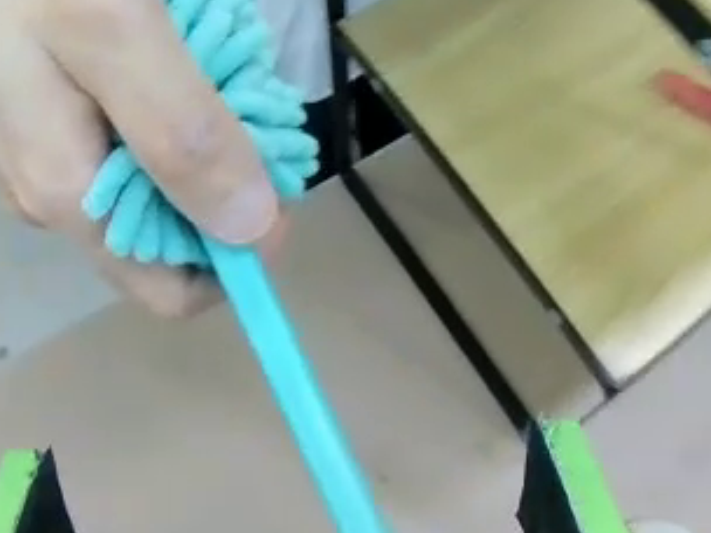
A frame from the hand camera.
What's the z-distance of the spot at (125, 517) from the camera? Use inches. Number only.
17.8
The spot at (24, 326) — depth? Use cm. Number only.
143.6
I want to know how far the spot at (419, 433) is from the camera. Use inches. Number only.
18.5
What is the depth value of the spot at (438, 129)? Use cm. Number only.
35.4
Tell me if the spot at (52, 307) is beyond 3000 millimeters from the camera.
no
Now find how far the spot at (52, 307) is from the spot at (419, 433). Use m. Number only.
1.133
